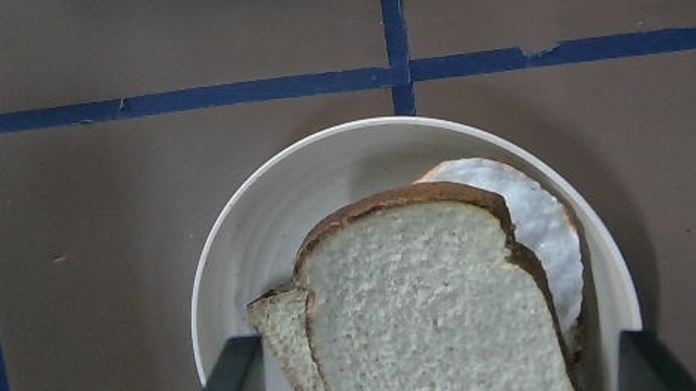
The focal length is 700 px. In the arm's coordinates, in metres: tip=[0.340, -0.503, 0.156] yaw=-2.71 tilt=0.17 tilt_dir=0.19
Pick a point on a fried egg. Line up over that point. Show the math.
Fried egg: pixel (535, 211)
Spot straight below the gripper: (466, 247)
Gap right in the image ≈ 0.026 m
Gap up in the image ≈ 0.007 m
Image right, in the arm's axes = (cos(yaw), sin(yaw)) = (cos(-2.71), sin(-2.71)) = (-0.908, -0.418)
Image up, in the arm's axes = (-sin(yaw), cos(yaw)) = (0.418, -0.908)
Move = gap right × image right + gap up × image up = 0.026 × (-0.908, -0.418) + 0.007 × (0.418, -0.908) = (-0.021, -0.017) m
Goal = tip + move = (0.340, -0.503) + (-0.021, -0.017) = (0.319, -0.520) m
Length of the move = √((-0.021)² + (-0.017)²) = 0.027 m
Already lined up (within 0.02 m)? 0.027 ≥ 0.02, so no
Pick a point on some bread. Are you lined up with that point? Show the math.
Bread: pixel (437, 340)
Spot straight below the gripper: (466, 247)
Gap right in the image ≈ -0.013 m
Gap up in the image ≈ -0.039 m
Image right, in the arm's axes = (cos(yaw), sin(yaw)) = (cos(-2.71), sin(-2.71)) = (-0.908, -0.418)
Image up, in the arm's axes = (-sin(yaw), cos(yaw)) = (0.418, -0.908)
Move = gap right × image right + gap up × image up = -0.013 × (-0.908, -0.418) + (-0.039) × (0.418, -0.908) = (-0.004, 0.041) m
Goal = tip + move = (0.340, -0.503) + (-0.004, 0.041) = (0.336, -0.462) m
Length of the move = √((-0.004)² + 0.041²) = 0.041 m
Lined up (within 0.02 m)? 0.041 ≥ 0.02, so no
